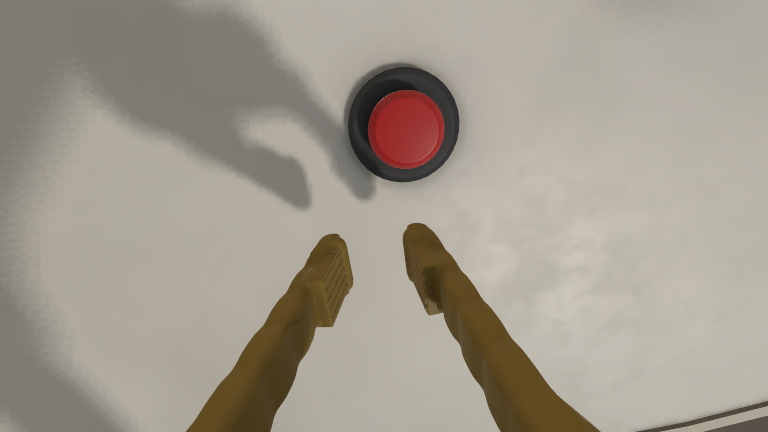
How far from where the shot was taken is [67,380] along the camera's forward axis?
278 millimetres

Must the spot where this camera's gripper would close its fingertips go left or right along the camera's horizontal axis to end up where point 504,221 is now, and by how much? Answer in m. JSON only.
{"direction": "right", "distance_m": 0.091}

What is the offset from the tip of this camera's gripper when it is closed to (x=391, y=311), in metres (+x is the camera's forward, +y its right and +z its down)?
(0.083, 0.010, 0.055)

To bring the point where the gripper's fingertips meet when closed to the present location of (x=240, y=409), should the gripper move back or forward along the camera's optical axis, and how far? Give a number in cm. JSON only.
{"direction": "back", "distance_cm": 9.0}

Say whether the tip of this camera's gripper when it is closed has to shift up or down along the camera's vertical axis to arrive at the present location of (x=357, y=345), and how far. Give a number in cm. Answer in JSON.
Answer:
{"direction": "down", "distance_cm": 8.6}

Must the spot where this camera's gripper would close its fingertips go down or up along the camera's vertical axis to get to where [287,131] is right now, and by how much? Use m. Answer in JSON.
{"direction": "up", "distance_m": 0.077}

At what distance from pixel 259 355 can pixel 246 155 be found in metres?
0.149

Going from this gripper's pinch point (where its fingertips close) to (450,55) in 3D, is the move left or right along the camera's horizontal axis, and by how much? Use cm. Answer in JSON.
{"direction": "right", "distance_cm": 4.4}

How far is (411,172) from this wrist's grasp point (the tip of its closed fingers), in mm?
64

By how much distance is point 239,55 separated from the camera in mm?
193

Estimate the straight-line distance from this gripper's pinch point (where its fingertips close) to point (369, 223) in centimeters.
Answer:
6.0

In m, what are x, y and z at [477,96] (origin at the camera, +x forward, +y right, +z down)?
(0.204, 0.059, -0.075)

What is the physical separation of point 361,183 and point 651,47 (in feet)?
0.645

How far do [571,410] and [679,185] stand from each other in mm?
236

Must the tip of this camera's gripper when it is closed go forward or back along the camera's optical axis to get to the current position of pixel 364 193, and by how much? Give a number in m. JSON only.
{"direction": "forward", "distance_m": 0.049}

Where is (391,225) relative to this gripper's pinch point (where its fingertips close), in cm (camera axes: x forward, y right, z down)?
(5.8, 0.9, -1.5)

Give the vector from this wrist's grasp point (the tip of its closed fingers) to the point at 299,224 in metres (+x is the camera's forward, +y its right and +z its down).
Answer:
(0.056, -0.057, -0.016)

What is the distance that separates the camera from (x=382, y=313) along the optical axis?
0.851ft

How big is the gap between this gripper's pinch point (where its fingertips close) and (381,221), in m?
0.059

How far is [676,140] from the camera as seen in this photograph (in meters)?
0.215
